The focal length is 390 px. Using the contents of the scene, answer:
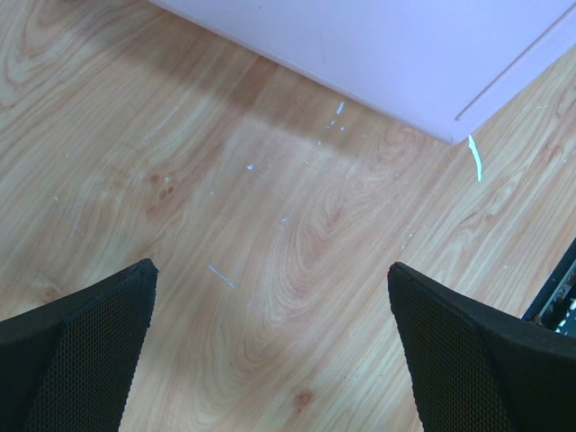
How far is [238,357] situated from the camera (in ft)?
0.83

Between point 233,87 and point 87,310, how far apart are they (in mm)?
175

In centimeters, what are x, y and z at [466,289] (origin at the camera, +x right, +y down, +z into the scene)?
(13.1, 5.4, 28.9)

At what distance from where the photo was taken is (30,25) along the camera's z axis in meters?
0.21

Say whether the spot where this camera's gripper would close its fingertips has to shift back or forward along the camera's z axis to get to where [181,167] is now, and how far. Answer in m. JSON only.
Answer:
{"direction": "forward", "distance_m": 0.084}

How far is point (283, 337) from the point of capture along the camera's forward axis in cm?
25.8

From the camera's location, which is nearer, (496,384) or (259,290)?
(496,384)

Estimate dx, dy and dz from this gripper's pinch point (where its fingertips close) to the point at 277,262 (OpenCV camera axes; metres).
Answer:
(0.000, 0.010, 0.103)

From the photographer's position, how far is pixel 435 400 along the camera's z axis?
10.8cm

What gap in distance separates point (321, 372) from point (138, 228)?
0.16 metres

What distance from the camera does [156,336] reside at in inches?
9.37

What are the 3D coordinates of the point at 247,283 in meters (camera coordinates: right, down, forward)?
(-0.026, 0.044, 0.249)

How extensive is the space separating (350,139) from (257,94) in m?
0.07

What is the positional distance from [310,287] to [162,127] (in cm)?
13.8

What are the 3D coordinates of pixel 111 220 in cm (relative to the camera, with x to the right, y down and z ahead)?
(-10.5, 0.3, 22.6)

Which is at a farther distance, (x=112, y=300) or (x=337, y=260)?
(x=337, y=260)

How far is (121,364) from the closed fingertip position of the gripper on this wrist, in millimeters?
61

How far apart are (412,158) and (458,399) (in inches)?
7.78

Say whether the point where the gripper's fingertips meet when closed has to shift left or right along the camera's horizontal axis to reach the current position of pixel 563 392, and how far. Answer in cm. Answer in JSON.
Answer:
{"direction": "right", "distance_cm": 5.0}

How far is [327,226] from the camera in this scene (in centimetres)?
25.8

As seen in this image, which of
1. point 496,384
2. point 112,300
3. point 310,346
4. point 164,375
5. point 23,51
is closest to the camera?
point 496,384

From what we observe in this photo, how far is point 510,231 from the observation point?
293 millimetres

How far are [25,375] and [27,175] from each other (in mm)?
181

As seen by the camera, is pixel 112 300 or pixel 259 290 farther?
pixel 259 290

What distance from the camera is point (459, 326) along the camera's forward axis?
0.10m

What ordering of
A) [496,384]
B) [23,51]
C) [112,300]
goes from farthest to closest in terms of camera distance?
[23,51], [112,300], [496,384]

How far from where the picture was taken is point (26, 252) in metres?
0.22
